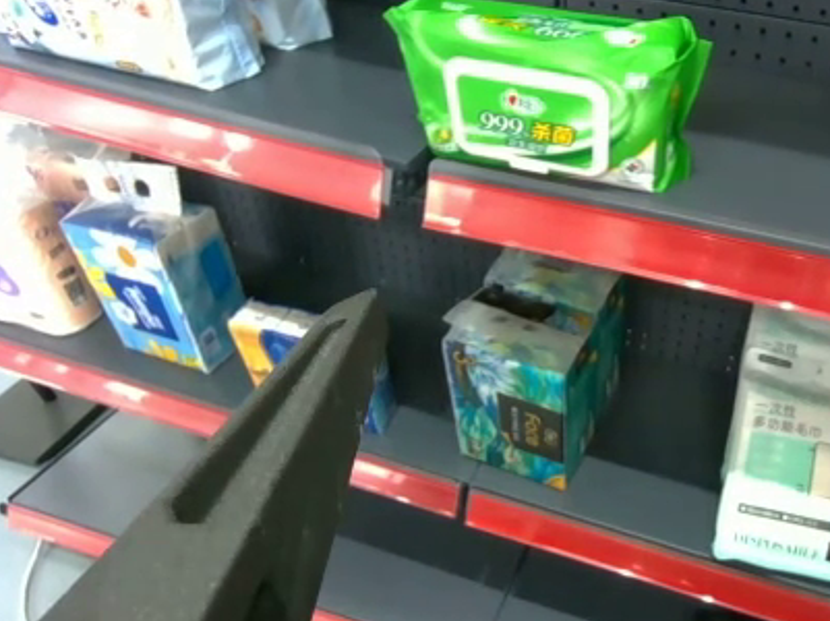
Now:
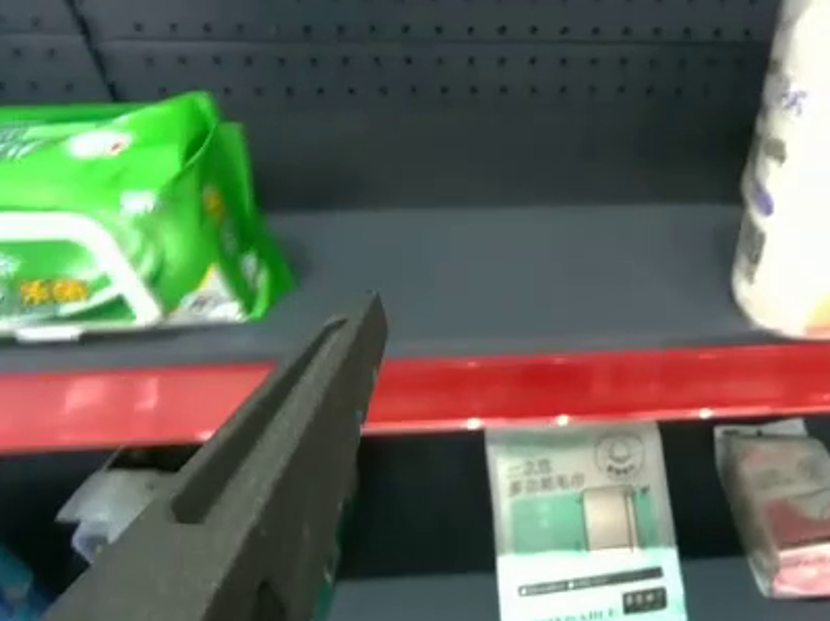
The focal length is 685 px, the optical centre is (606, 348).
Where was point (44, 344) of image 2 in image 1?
[524, 173]
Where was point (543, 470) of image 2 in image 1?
[786, 415]
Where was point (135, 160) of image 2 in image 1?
[643, 52]
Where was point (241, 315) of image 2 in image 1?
[650, 186]
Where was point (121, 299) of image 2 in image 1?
[589, 150]
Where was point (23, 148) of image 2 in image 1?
[573, 33]
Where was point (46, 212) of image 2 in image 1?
[578, 75]
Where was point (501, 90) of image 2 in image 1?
out of view
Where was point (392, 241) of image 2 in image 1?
[758, 165]
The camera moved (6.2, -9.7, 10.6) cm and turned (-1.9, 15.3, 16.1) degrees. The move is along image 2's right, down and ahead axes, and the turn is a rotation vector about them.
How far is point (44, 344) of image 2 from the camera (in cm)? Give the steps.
In image 1: (524, 173)
Lens distortion: too large to triangulate
Estimated depth ≈ 33.2 cm
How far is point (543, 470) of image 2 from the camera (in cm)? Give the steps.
In image 1: (786, 415)
Lens distortion: small
Without the rotation = (786, 415) rotated by (1.9, -15.3, -16.1) degrees = (609, 365)
Disparity in y = 365 - 470 = -105 px
Pixels from centre = 365 - 348 = 17 px
Depth = (focal length · move down - pixels from centre · move ahead) / disparity = (685 · (-9.7) - 17 · 10.6) / (-105) = (-6644.5 - 180.2) / (-105) = -6824.7 / (-105) = 65.0 cm
